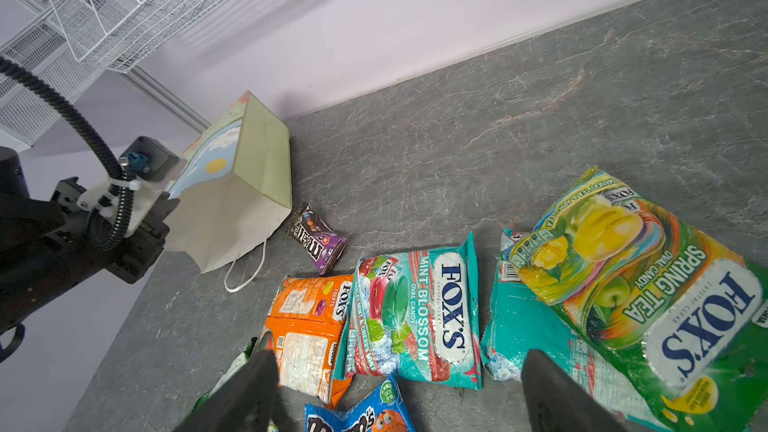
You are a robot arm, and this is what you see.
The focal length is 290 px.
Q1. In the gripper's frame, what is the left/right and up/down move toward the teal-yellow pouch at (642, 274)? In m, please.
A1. 0.168 m right / 0.042 m down

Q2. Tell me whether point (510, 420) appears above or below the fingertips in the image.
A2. below

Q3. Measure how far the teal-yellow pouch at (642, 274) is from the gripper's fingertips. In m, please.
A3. ~0.199 m

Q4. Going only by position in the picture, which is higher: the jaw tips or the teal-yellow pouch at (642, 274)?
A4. the teal-yellow pouch at (642, 274)

